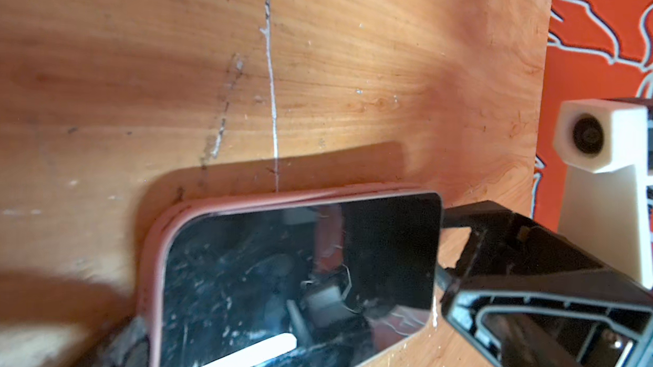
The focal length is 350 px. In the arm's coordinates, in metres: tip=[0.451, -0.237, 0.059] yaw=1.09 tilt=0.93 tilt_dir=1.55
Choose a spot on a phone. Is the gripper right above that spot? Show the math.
Phone: pixel (296, 280)
Going straight down, the gripper lands at: (247, 297)
Error right in the image ≈ 0.021 m
Error up in the image ≈ -0.001 m
Image right, in the arm's axes = (cos(yaw), sin(yaw)) = (cos(1.09), sin(1.09)) = (0.462, 0.887)
Image up, in the arm's axes = (-sin(yaw), cos(yaw)) = (-0.887, 0.462)
Move = error right * image right + error up * image up = 0.021 * (0.462, 0.887) + (-0.001) * (-0.887, 0.462) = (0.011, 0.018) m
Goal = tip + move = (0.451, -0.237) + (0.011, 0.018) = (0.462, -0.219) m
Distance to move = sqrt(0.011^2 + 0.018^2) = 0.021 m
Lined up (within 0.02 m)? 0.021 >= 0.02, so no
